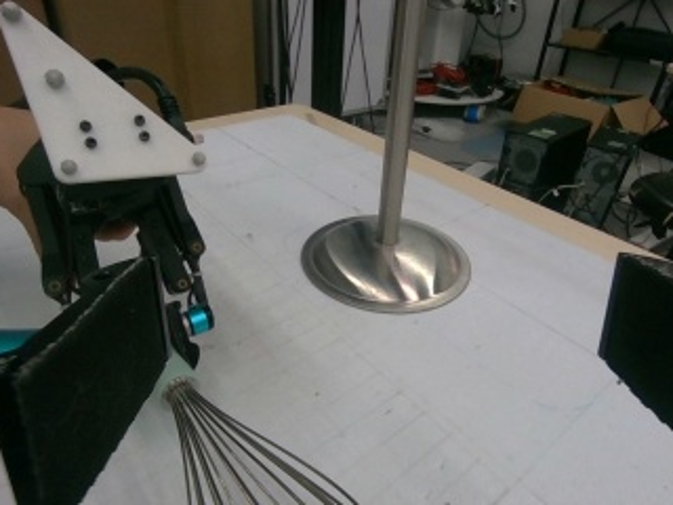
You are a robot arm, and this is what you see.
From the look of it, the spot at x=648, y=158 is 233.1 centimetres from the camera.
From the look of it, the spot at x=49, y=139 is 17.3 centimetres from the camera.
From the look of it, the spot at x=308, y=306 is 34.8 centimetres from the camera.
From the look of it, the spot at x=499, y=34 is 322.8 centimetres from the camera.
From the look of it, the spot at x=596, y=308 is 35.7 centimetres from the camera.
From the look of it, the spot at x=615, y=41 is 264.1 centimetres from the camera.
